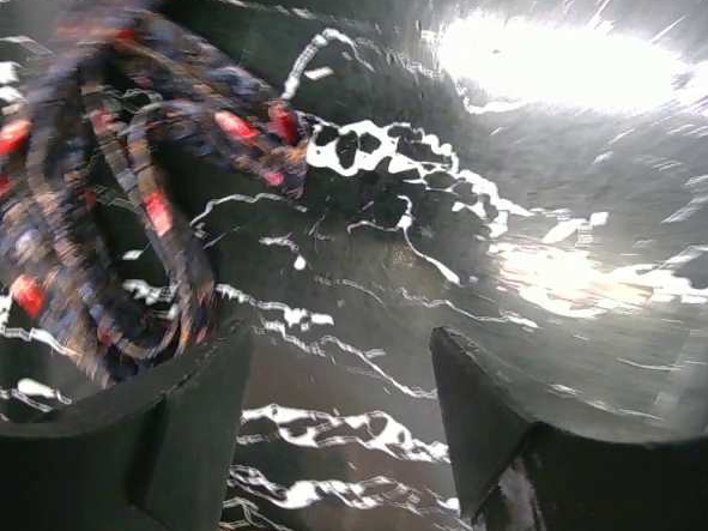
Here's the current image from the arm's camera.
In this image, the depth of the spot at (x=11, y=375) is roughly 30.0 cm.
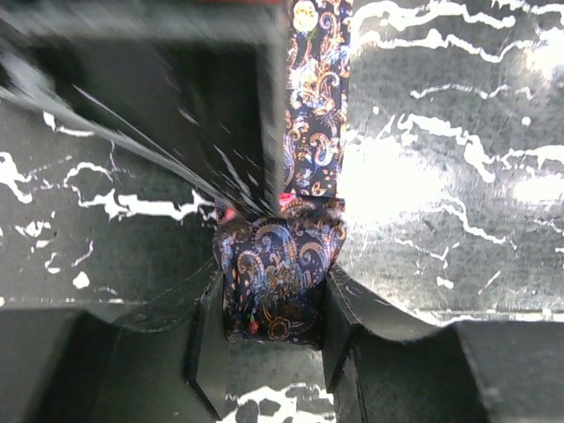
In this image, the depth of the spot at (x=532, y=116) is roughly 16.4 cm.
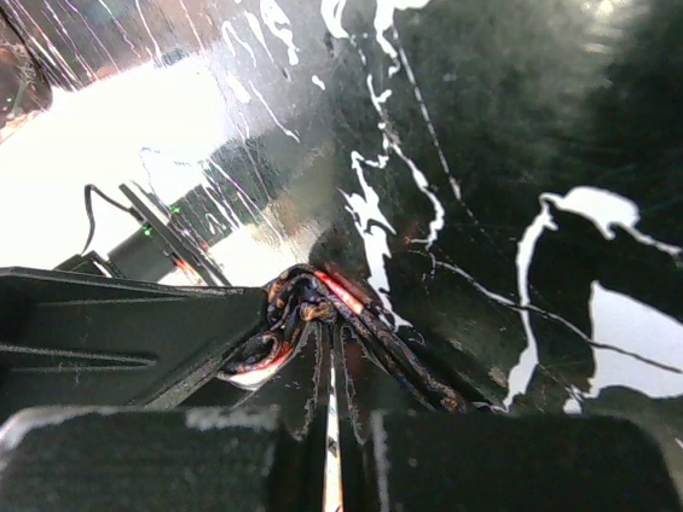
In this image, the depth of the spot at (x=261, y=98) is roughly 8.7 cm.
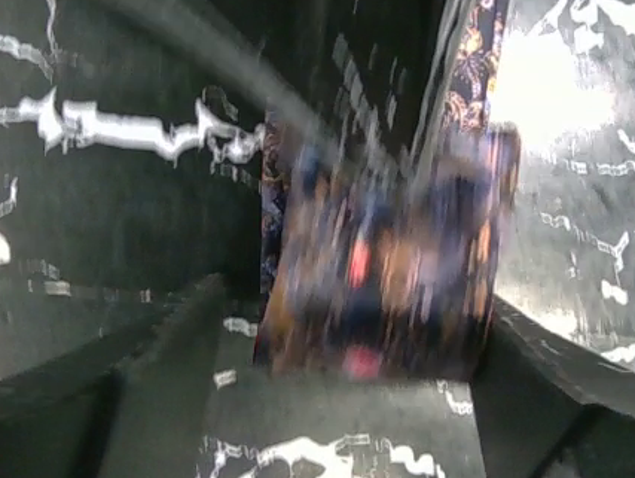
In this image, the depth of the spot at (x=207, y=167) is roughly 14.8 cm.
